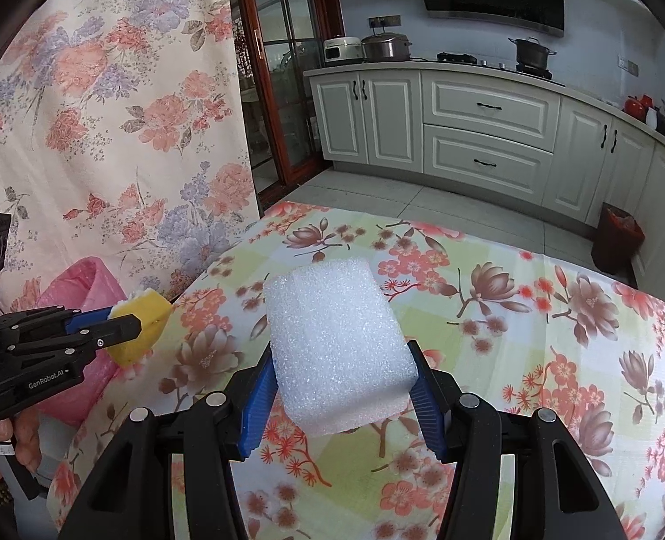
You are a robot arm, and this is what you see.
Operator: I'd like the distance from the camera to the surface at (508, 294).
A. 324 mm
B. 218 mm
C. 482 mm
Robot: B
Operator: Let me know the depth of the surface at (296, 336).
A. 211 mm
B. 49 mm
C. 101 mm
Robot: C
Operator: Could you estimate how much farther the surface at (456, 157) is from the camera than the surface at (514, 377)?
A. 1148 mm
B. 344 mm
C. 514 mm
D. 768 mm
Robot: A
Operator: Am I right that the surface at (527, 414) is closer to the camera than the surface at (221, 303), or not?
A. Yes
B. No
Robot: A
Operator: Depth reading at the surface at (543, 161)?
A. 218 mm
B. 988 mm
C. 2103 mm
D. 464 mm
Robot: B
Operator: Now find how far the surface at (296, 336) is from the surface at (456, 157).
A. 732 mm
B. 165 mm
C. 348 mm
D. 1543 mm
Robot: D
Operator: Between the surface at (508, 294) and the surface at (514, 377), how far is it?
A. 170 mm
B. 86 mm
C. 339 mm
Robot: B
